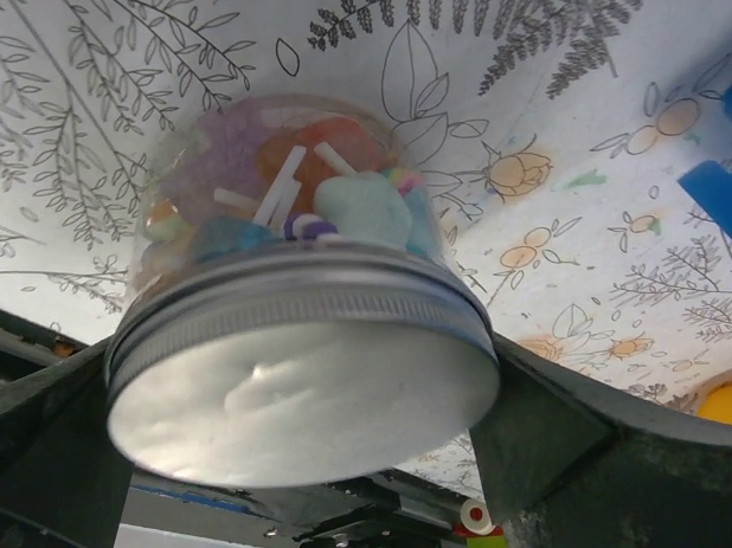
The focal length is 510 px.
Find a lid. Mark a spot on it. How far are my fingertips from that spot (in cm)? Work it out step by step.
Where the fingertips would meet: at (304, 333), depth ≈ 14.9 cm
Lid: at (303, 367), depth ≈ 9.0 cm
Ahead = object depth - fingertip depth = 9.0 - 14.9 = -5.9 cm
Right of the fingertips ≈ 0.0 cm
Down from the fingertips ≈ -0.1 cm
Straight-line distance = √(ahead² + right² + down²) = √((-5.9)² + 0.0² + (-0.1)²) = 5.9 cm
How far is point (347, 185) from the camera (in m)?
0.11
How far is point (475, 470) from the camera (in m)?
0.34
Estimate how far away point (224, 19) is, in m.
0.11
